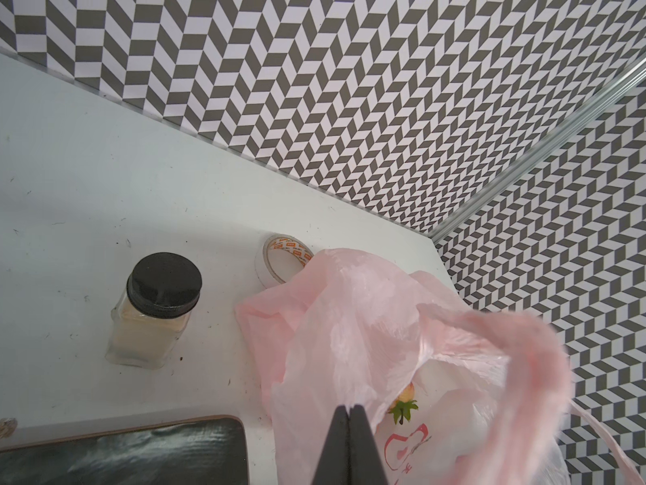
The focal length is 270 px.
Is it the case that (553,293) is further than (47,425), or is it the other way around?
(553,293)

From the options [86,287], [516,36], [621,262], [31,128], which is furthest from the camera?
[621,262]

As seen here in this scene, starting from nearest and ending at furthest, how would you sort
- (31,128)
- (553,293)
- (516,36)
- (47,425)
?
(47,425) → (31,128) → (516,36) → (553,293)

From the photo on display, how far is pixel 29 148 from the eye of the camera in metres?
0.30

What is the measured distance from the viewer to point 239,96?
1.468 feet

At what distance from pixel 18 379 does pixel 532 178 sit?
931mm

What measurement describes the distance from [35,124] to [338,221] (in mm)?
426

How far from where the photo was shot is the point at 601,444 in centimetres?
49.0

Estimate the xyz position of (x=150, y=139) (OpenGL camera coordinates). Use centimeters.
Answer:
(-23.6, 13.0, -39.9)

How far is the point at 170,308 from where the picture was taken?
0.606 ft

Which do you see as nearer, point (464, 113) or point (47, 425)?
point (47, 425)

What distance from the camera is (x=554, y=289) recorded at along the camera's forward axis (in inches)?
23.85

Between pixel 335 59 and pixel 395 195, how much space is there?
0.34m

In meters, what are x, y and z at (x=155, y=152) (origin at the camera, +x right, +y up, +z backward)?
(-0.226, 0.111, -0.389)

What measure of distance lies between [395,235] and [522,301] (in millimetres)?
356

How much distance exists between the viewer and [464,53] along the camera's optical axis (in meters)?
0.47

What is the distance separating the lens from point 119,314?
18.6 cm

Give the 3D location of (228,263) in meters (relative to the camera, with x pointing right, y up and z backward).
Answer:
(-0.122, -0.029, -0.360)

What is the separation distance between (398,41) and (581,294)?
2.030 feet

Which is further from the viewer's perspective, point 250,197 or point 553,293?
point 553,293

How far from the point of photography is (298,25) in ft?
1.30

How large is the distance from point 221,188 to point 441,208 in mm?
603

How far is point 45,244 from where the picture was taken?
0.848ft
